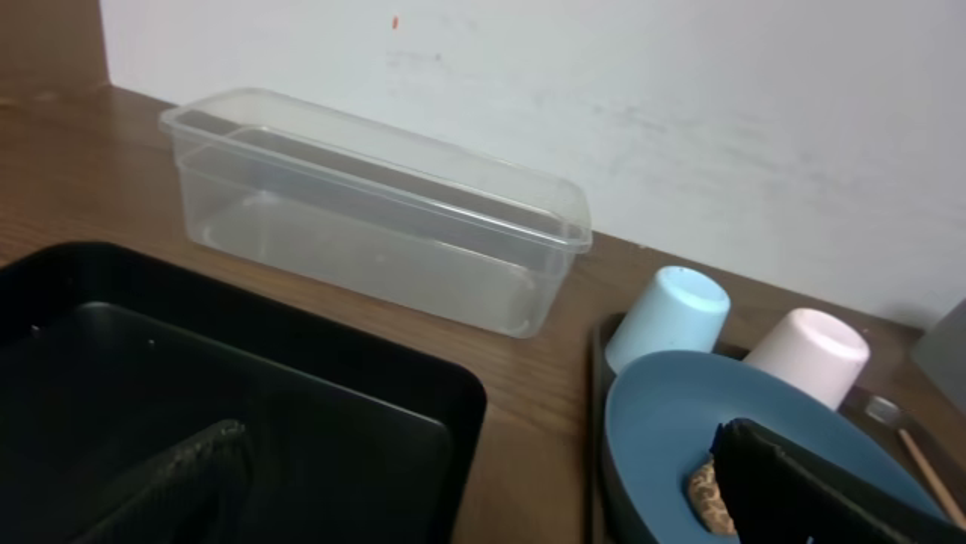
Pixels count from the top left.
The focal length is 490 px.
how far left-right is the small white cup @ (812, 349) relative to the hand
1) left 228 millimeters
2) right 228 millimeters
2

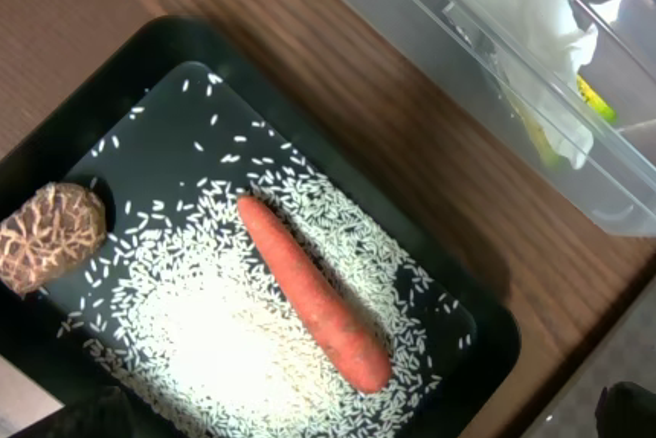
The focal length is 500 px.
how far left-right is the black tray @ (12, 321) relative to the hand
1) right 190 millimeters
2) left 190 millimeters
2

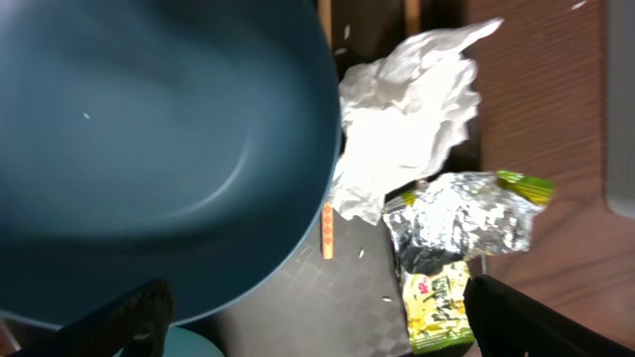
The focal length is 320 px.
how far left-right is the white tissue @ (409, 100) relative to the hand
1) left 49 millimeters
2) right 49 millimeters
2

